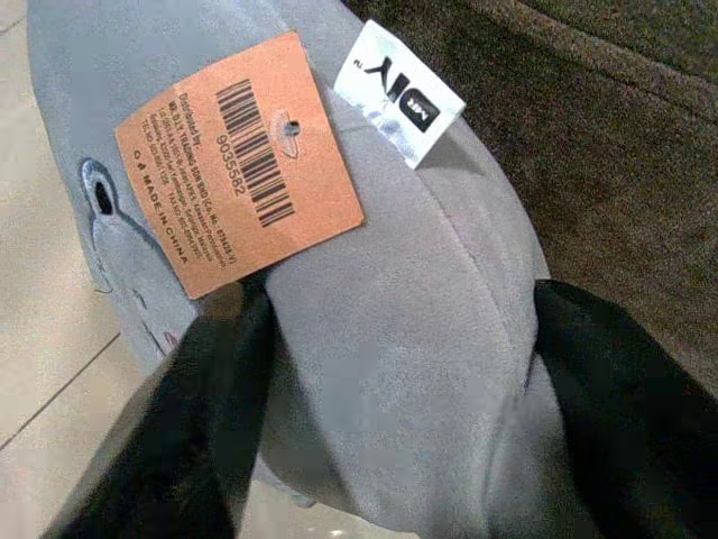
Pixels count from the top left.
Question: Which of the white label at 383,79 or the orange tag at 240,180 does not have the other one to its left, from the camera's view?
Answer: the orange tag

Question: The orange tag at 240,180 is not as close as the white label at 383,79 to which side edge of the photo, left or right?
Answer: right

Question: If claim one is that the white label at 383,79 is narrower than the orange tag at 240,180 and claim two is that the white label at 383,79 is wider than the orange tag at 240,180, which is mistaken, claim one or claim two?
Answer: claim two

Question: Reading the picture upward from its lower edge, which comes last, the orange tag at 240,180 or the white label at 383,79?
Answer: the white label

Question: If a gripper is opened to exactly fit the white label at 383,79 and then used on the orange tag at 240,180, would the opening be too wide or too narrow?
Answer: too narrow

